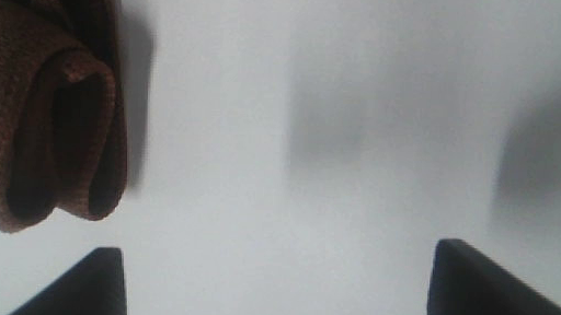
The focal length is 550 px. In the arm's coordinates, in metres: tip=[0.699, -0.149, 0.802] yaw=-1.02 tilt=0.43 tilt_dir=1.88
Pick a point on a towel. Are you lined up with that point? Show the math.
Towel: at (23, 112)
Spot straight below the gripper: (341, 200)
Gap right in the image ≈ -0.082 m
Gap up in the image ≈ 0.028 m
Image right, in the arm's axes = (cos(yaw), sin(yaw)) = (cos(-1.02), sin(-1.02)) = (0.523, -0.852)
Image up, in the arm's axes = (-sin(yaw), cos(yaw)) = (0.852, 0.523)
Move = gap right × image right + gap up × image up = -0.082 × (0.523, -0.852) + 0.028 × (0.852, 0.523) = (-0.019, 0.085) m
Target = tip + move = (0.699, -0.149) + (-0.019, 0.085) = (0.680, -0.064) m
Length of the move = √((-0.019)² + 0.085²) = 0.087 m
Lined up (within 0.02 m)? 0.087 ≥ 0.02, so no
